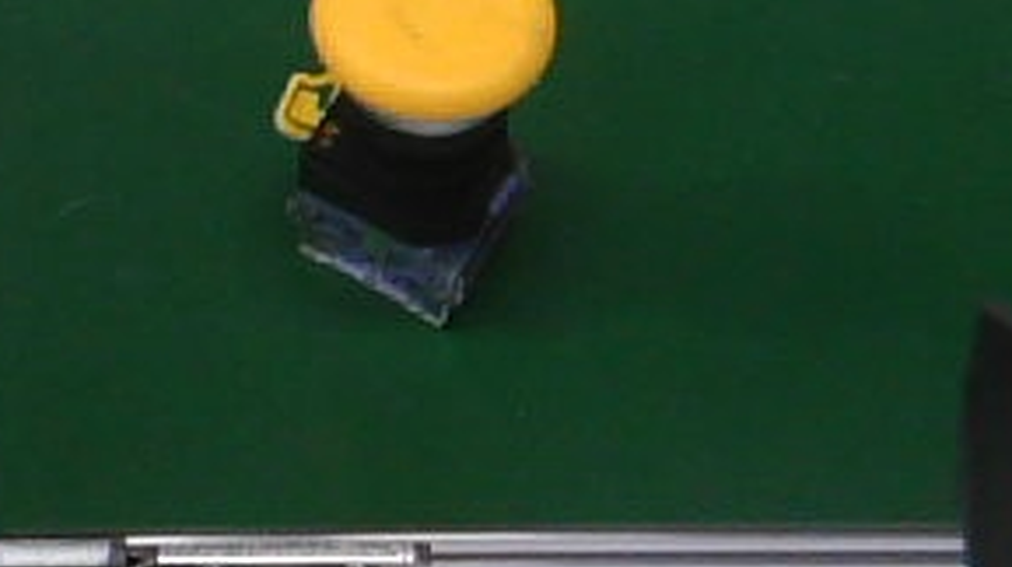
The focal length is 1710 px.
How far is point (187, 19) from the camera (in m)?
0.35
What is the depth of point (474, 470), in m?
0.30
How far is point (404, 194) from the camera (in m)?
0.29
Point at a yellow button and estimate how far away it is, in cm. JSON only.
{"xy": [432, 15], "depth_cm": 26.6}
